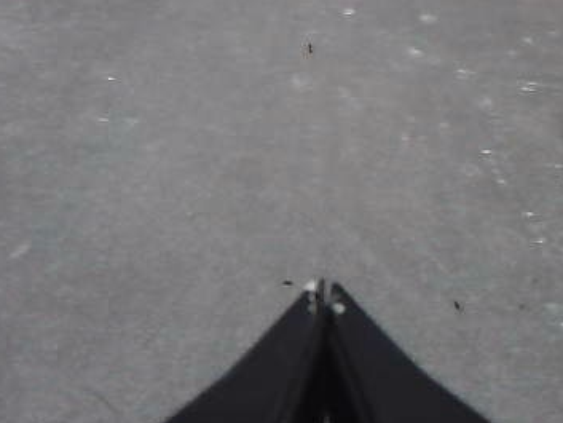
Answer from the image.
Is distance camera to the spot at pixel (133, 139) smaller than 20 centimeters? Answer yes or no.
No.

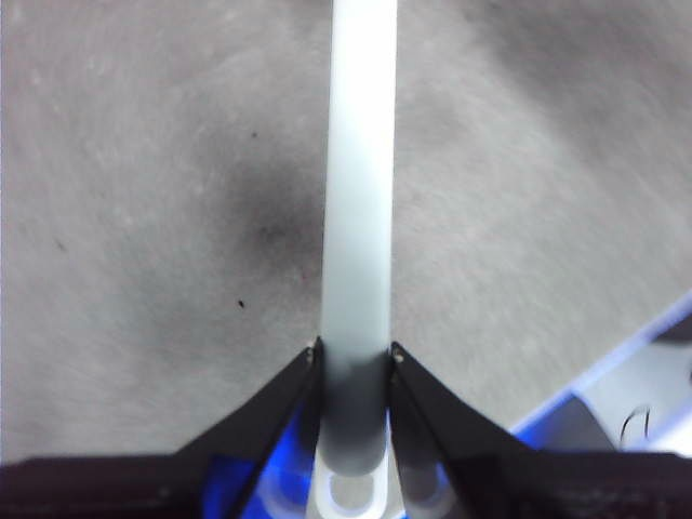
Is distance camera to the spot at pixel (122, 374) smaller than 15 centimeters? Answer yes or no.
No.

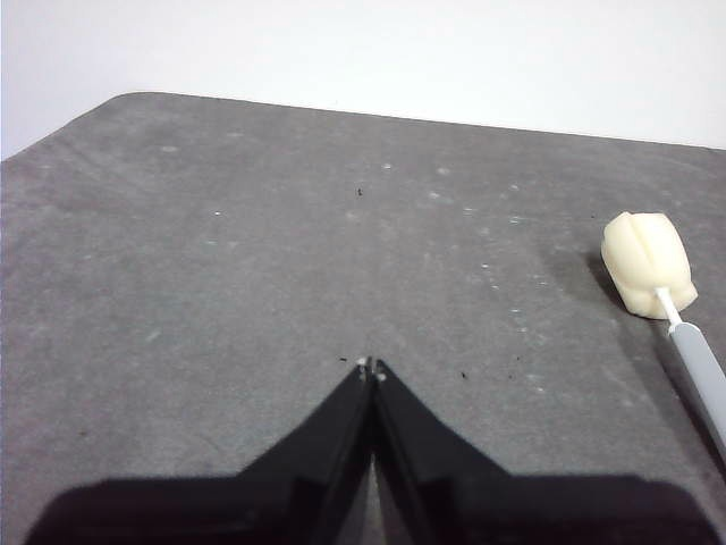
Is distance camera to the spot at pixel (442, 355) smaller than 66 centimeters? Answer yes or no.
Yes.

